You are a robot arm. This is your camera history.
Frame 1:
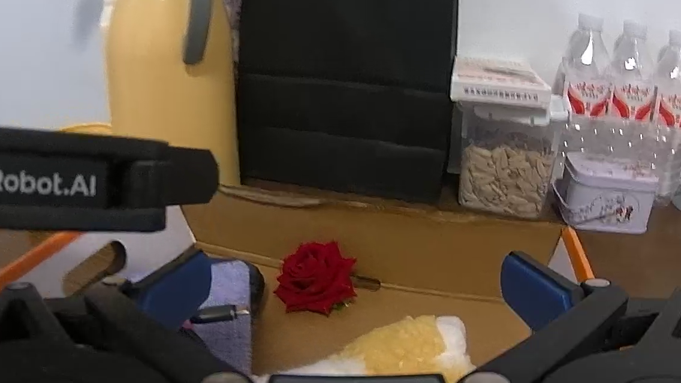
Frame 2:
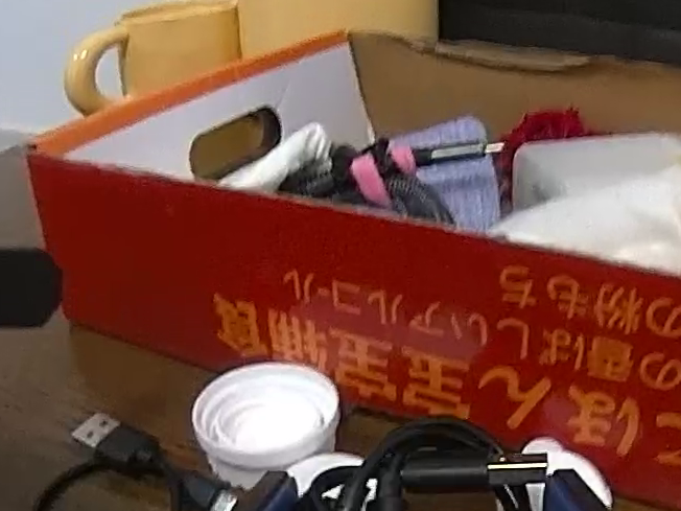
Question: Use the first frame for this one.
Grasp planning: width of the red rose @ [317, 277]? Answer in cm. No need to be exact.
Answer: Around 5 cm, I'd say.

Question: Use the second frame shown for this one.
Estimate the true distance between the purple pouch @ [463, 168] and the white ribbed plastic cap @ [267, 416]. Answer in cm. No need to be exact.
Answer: My estimate is 13 cm.

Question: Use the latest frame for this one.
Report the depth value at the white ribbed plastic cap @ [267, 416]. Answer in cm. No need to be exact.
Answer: Depth: 21 cm.

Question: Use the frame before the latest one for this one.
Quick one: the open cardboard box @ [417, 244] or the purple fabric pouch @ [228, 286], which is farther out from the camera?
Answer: My answer is the open cardboard box.

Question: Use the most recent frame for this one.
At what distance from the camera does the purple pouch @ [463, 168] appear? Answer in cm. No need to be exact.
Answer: Looks like 30 cm.

